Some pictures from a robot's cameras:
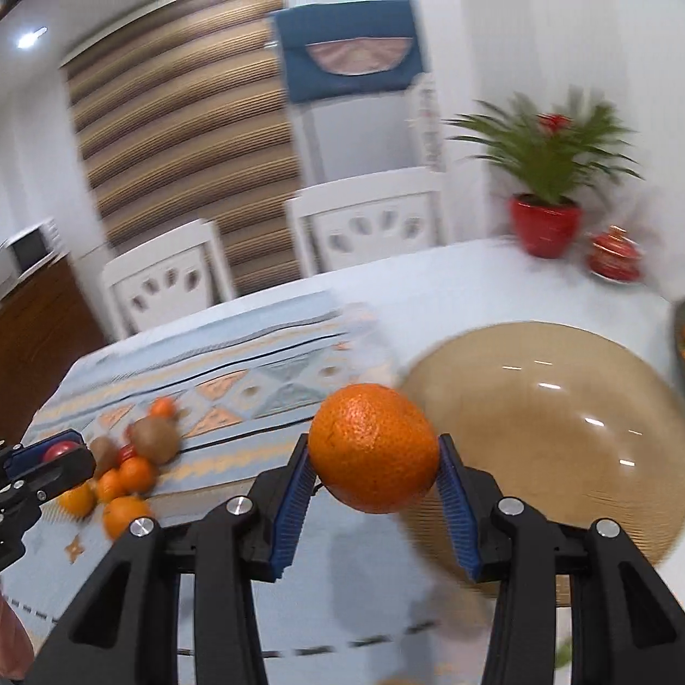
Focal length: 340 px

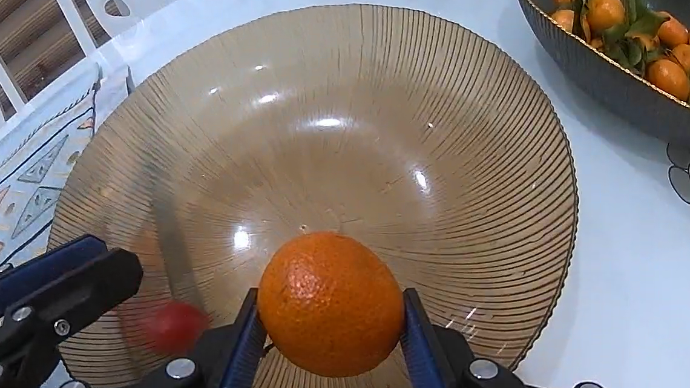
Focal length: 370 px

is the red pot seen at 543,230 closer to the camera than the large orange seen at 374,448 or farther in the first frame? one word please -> farther
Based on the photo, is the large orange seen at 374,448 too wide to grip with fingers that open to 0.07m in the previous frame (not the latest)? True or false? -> False.
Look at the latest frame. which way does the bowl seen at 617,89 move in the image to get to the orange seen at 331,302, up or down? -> down
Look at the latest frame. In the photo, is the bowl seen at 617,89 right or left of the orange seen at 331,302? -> right
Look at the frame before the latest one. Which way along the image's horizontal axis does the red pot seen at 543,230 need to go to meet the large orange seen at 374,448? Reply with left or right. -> left
